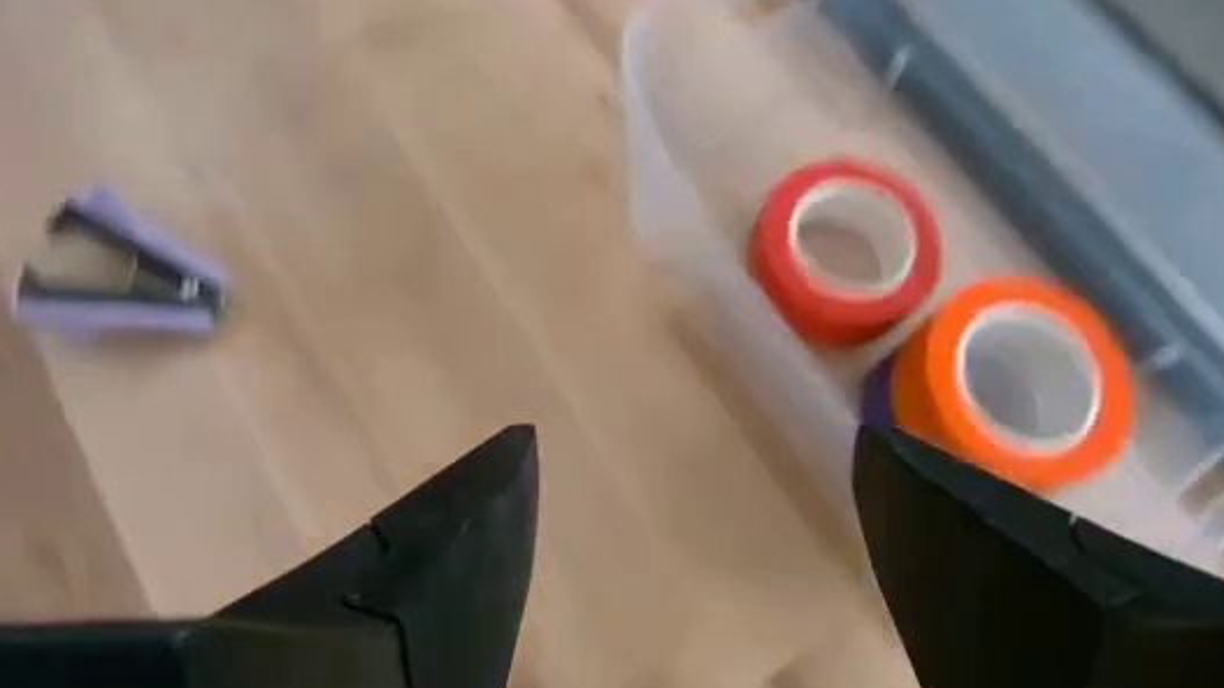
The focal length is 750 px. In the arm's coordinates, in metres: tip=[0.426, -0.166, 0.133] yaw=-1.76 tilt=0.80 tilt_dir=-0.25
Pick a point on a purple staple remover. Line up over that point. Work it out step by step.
Purple staple remover: pixel (173, 282)
Going straight down, the gripper lands at: (643, 572)
Gap right in the image ≈ -0.155 m
Gap up in the image ≈ 0.085 m
Image right, in the arm's axes = (cos(yaw), sin(yaw)) = (cos(-1.76), sin(-1.76)) = (-0.188, -0.982)
Image up, in the arm's axes = (-sin(yaw), cos(yaw)) = (0.982, -0.188)
Move = gap right * image right + gap up * image up = -0.155 * (-0.188, -0.982) + 0.085 * (0.982, -0.188) = (0.113, 0.136) m
Target = tip + move = (0.426, -0.166) + (0.113, 0.136) = (0.539, -0.030) m
Distance to move = sqrt(0.113^2 + 0.136^2) = 0.177 m
Lined up before moving (within 0.02 m)? 0.177 >= 0.02, so no
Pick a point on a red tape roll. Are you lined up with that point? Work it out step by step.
Red tape roll: pixel (846, 249)
Going straight down, the gripper lands at: (643, 572)
Gap right in the image ≈ 0.071 m
Gap up in the image ≈ 0.107 m
Image right, in the arm's axes = (cos(yaw), sin(yaw)) = (cos(-1.76), sin(-1.76)) = (-0.188, -0.982)
Image up, in the arm's axes = (-sin(yaw), cos(yaw)) = (0.982, -0.188)
Move = gap right * image right + gap up * image up = 0.071 * (-0.188, -0.982) + 0.107 * (0.982, -0.188) = (0.092, -0.090) m
Target = tip + move = (0.426, -0.166) + (0.092, -0.090) = (0.518, -0.256) m
Distance to move = sqrt(0.092^2 + (-0.090)^2) = 0.129 m
Lined up (within 0.02 m)? 0.129 >= 0.02, so no
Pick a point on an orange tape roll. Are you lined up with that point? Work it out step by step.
Orange tape roll: pixel (1016, 382)
Going straight down, the gripper lands at: (643, 572)
Gap right in the image ≈ 0.107 m
Gap up in the image ≈ 0.048 m
Image right, in the arm's axes = (cos(yaw), sin(yaw)) = (cos(-1.76), sin(-1.76)) = (-0.188, -0.982)
Image up, in the arm's axes = (-sin(yaw), cos(yaw)) = (0.982, -0.188)
Move = gap right * image right + gap up * image up = 0.107 * (-0.188, -0.982) + 0.048 * (0.982, -0.188) = (0.027, -0.114) m
Target = tip + move = (0.426, -0.166) + (0.027, -0.114) = (0.453, -0.280) m
Distance to move = sqrt(0.027^2 + (-0.114)^2) = 0.117 m
Lined up (within 0.02 m)? 0.117 >= 0.02, so no
